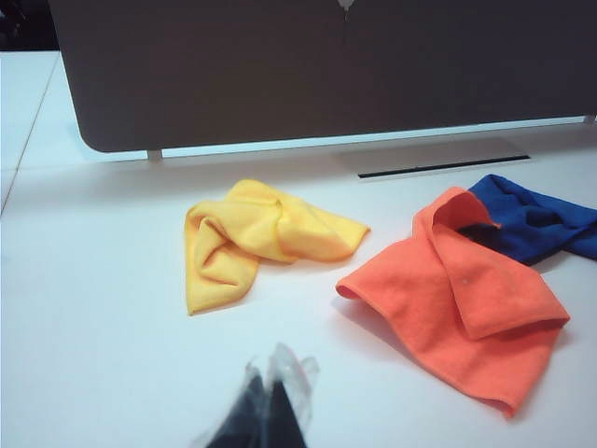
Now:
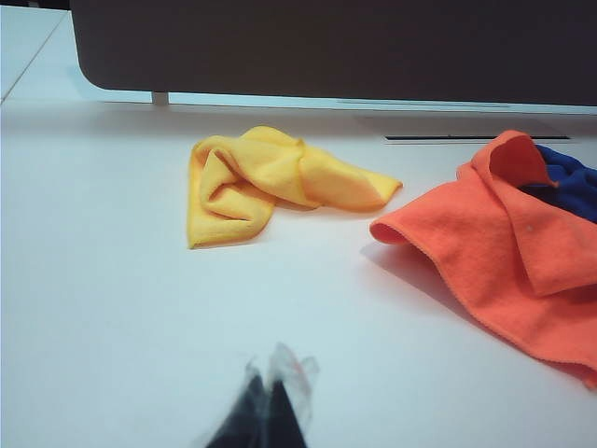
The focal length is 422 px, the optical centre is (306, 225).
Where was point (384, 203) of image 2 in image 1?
[353, 251]
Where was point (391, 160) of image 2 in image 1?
[362, 201]
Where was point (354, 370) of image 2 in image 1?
[322, 417]
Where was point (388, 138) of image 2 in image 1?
[361, 176]
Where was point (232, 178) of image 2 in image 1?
[222, 241]
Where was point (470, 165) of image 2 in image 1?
[421, 219]
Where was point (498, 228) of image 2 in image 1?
[438, 284]
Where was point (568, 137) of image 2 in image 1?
[528, 156]
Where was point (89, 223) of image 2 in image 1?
[105, 298]
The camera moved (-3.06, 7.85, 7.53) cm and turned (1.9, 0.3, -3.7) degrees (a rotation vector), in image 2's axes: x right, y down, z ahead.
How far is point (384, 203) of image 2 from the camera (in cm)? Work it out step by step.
Match in image 1: (353, 251)
Lens distortion: small
Without the rotation = (353, 251) rotated by (-1.9, -0.3, 3.7) degrees = (349, 268)
Shift in y = 268 − 203 = 65 px
Pixels from centre = 268 − 225 = 43 px
Depth = (focal length × move down − pixels from centre × move ahead) / shift = (422 × 7.85 − 43 × 7.53) / 65 = (3312.7 − 323.79) / 65 = 2988.91 / 65 = 46.0 cm
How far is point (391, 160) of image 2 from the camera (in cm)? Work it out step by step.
Match in image 1: (362, 201)
Lens distortion: small
Without the rotation = (362, 201) rotated by (-1.9, -0.3, 3.7) degrees = (361, 219)
Shift in y = 219 − 160 = 59 px
Pixels from centre = 219 − 225 = -6 px
Depth = (focal length × move down − pixels from centre × move ahead) / shift = (422 × 7.85 − (-6) × 7.53) / 59 = (3312.7 − (-45.18)) / 59 = 3357.88 / 59 = 56.9 cm
